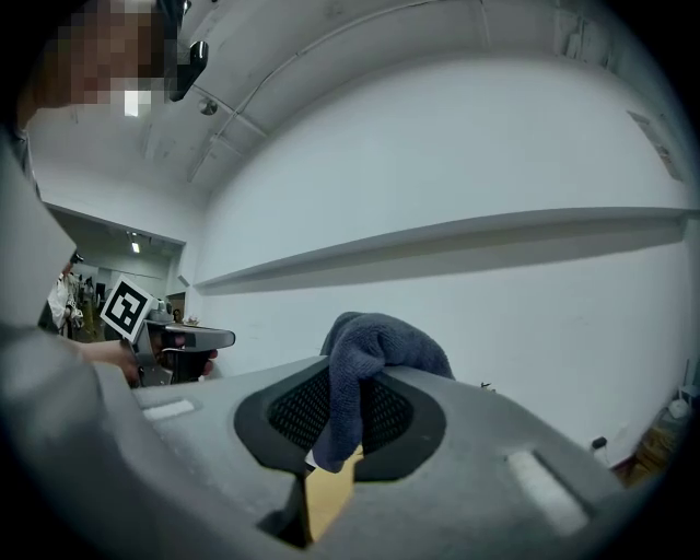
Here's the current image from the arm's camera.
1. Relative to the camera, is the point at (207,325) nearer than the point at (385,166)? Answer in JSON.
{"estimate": false}
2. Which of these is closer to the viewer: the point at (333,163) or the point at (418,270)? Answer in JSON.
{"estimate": "point at (418,270)"}
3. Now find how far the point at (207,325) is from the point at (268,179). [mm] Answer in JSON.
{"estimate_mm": 2070}
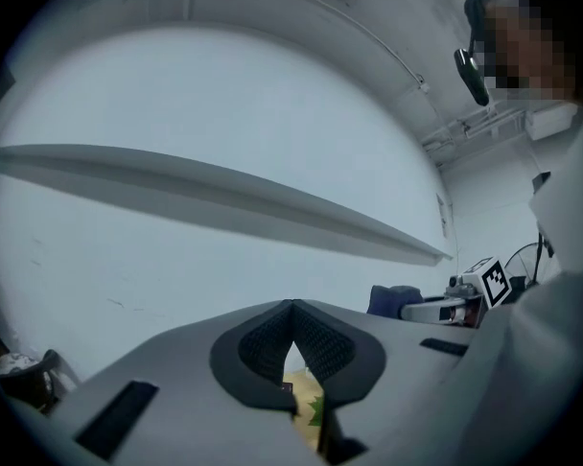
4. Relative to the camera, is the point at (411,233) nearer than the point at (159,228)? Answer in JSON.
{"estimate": false}
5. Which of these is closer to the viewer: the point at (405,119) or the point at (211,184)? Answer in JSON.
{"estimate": "point at (211,184)"}
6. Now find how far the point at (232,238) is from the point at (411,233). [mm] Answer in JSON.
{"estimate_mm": 1048}
